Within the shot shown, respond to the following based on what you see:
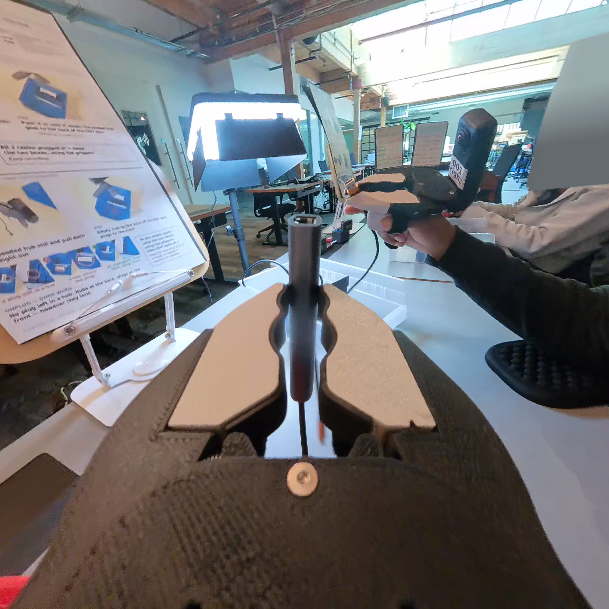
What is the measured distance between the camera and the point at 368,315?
102 mm

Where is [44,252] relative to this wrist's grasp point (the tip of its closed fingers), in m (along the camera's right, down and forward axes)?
(-0.329, -0.057, 0.180)

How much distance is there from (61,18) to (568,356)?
19.167 feet

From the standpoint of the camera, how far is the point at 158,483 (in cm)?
5.2

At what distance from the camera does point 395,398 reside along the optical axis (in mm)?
70

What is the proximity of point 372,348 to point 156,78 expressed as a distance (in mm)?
6309

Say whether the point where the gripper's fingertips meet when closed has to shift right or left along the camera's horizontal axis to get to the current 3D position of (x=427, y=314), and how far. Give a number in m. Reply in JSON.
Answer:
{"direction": "right", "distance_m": 0.271}

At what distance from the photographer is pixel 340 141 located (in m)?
1.179

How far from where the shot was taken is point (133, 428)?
0.062 m

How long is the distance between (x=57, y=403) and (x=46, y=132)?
1628mm

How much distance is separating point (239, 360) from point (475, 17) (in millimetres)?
7547

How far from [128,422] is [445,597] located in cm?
7.1

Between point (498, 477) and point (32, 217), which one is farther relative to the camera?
point (32, 217)

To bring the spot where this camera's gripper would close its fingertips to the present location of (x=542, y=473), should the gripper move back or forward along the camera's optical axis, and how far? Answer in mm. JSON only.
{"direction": "forward", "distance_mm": 135}

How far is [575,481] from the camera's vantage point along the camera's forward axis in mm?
271

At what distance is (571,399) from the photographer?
0.339 meters

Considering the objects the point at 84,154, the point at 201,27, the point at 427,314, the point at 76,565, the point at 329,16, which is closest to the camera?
the point at 76,565

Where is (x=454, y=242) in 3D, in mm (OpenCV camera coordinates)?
(225, -94, 385)

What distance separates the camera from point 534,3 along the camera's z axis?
14.022 ft

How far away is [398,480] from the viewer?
0.050 meters

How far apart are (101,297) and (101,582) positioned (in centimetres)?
41.6

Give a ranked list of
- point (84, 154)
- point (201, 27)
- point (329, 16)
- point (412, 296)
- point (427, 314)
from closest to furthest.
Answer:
point (84, 154)
point (427, 314)
point (412, 296)
point (329, 16)
point (201, 27)

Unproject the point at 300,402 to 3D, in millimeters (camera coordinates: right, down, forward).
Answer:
(-2, 61, 158)

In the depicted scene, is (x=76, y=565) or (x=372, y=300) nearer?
(x=76, y=565)

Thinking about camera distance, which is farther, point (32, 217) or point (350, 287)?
point (350, 287)

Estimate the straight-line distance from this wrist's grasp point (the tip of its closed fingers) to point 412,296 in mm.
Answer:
567

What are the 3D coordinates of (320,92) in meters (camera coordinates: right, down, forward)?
(0.066, -0.889, 1.070)
